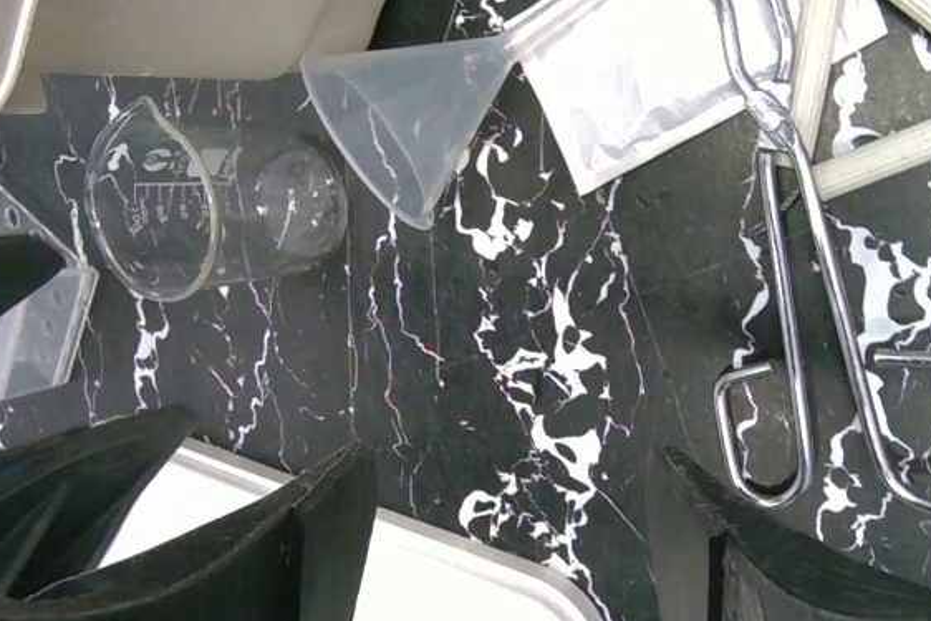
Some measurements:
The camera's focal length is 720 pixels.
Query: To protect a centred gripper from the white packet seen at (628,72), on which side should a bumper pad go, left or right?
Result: Right.
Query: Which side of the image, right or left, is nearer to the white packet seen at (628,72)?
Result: Right.
